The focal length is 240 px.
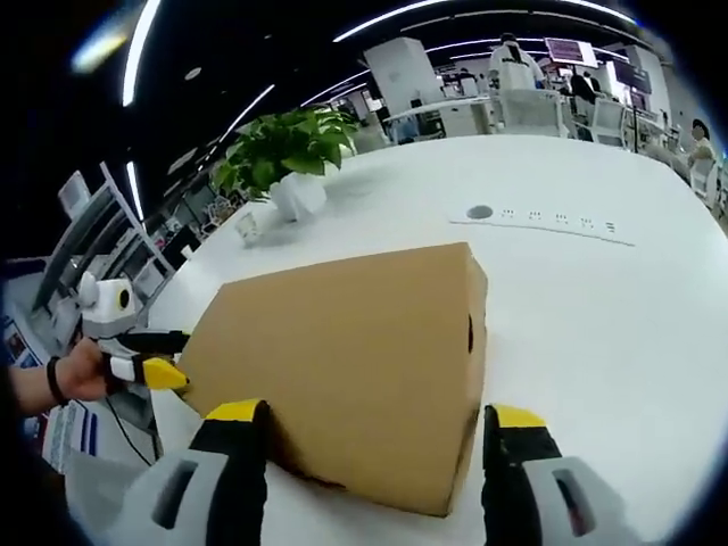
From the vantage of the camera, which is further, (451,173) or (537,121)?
(537,121)

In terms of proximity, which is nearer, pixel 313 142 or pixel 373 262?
pixel 373 262

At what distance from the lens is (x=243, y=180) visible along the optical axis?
48.2cm

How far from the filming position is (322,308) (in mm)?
147

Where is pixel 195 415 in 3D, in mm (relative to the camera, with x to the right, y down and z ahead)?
(-270, 184, 251)

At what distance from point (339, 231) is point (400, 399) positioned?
0.404m

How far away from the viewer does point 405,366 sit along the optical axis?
9.9 cm

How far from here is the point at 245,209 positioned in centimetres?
126.8

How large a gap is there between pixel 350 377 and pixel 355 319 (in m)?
0.035

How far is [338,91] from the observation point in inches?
169.88

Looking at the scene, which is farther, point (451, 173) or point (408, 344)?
point (451, 173)

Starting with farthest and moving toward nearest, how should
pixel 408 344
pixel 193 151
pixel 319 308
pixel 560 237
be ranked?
pixel 193 151
pixel 560 237
pixel 319 308
pixel 408 344

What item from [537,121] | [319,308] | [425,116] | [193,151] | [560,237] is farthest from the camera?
[193,151]

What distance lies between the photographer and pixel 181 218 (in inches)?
170.36

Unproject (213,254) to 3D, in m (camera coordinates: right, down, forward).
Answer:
(-0.671, -0.165, 0.827)

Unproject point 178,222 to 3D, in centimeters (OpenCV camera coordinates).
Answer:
(-487.7, -177.7, 427.7)

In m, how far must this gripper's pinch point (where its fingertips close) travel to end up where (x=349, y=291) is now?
0.066

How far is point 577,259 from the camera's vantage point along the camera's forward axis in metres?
0.202

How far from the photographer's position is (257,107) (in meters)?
4.061

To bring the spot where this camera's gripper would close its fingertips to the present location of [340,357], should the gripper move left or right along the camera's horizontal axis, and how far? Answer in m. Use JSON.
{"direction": "left", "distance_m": 0.028}

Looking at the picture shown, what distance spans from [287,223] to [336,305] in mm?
574

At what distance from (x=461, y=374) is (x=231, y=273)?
62.5cm

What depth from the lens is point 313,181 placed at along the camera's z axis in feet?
1.856

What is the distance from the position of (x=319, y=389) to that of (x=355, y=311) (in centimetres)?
4.8

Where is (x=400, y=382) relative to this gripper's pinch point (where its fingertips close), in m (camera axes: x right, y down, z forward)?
(0.000, -0.018, -0.033)

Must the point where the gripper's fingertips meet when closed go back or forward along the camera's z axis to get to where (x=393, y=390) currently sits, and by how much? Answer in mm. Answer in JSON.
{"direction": "back", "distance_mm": 35}

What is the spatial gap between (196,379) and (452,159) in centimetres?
68.3
